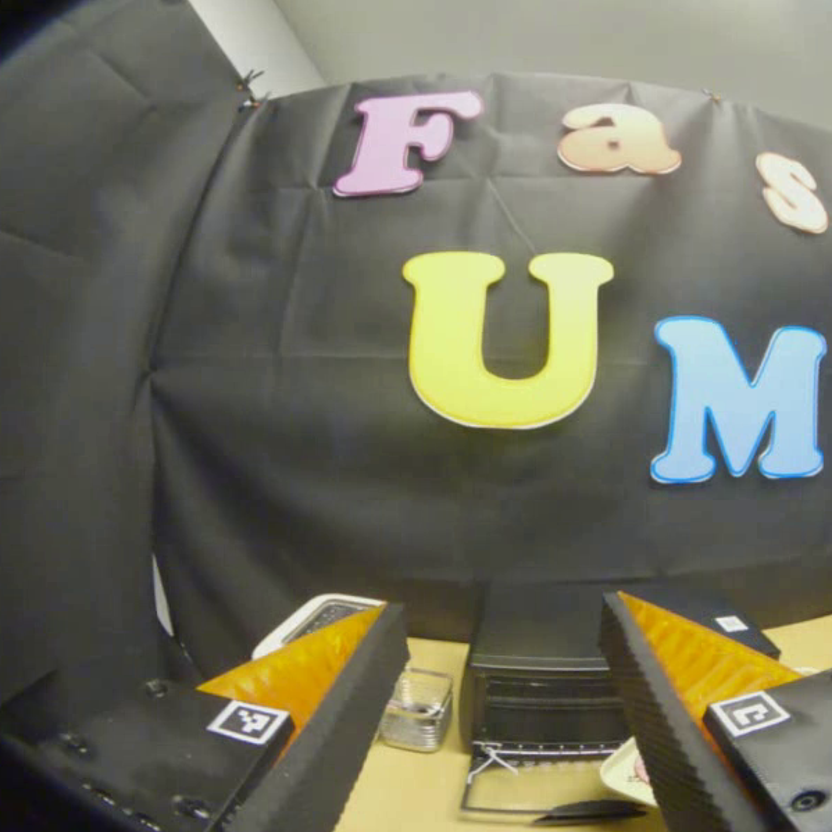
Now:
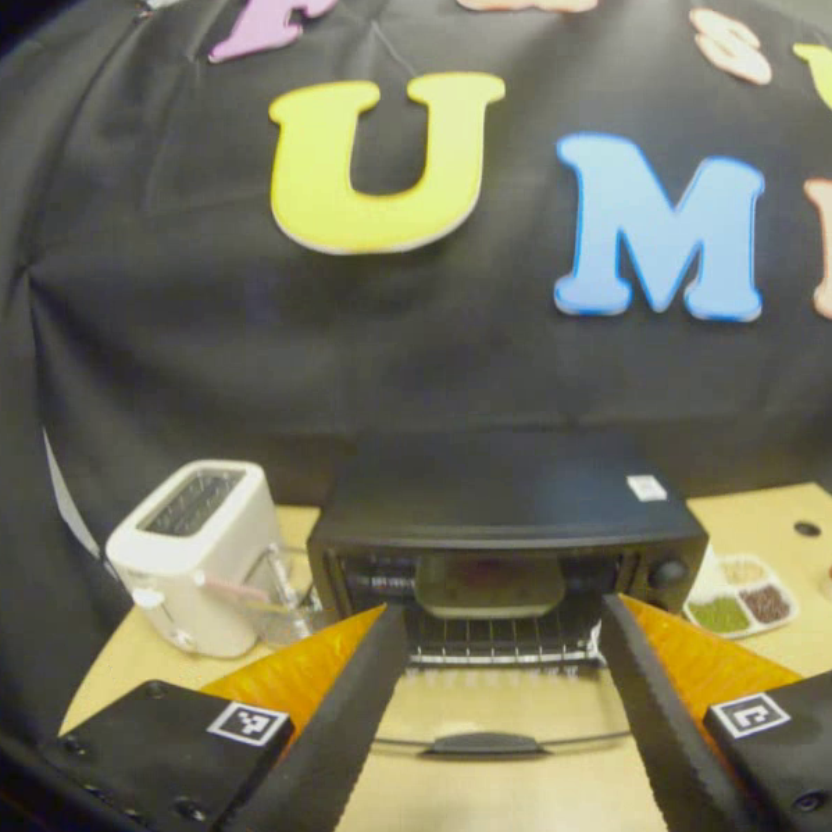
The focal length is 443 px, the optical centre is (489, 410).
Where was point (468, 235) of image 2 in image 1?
[581, 411]
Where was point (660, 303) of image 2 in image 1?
[739, 470]
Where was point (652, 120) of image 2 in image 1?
[731, 290]
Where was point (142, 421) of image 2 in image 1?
[265, 554]
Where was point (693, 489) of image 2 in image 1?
[767, 621]
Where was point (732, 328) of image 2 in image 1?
[798, 483]
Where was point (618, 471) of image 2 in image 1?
[706, 612]
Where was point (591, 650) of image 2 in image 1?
hidden
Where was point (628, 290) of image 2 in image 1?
[712, 461]
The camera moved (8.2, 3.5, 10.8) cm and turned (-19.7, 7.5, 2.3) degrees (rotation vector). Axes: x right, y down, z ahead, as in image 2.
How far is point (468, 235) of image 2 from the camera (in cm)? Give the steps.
Same point in image 1: (581, 411)
Lens distortion: too large to triangulate
Depth by eye ≈ 54.6 cm
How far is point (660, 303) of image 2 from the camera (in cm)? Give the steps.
Same point in image 1: (739, 470)
Lens distortion: too large to triangulate
Depth by eye ≈ 61.0 cm
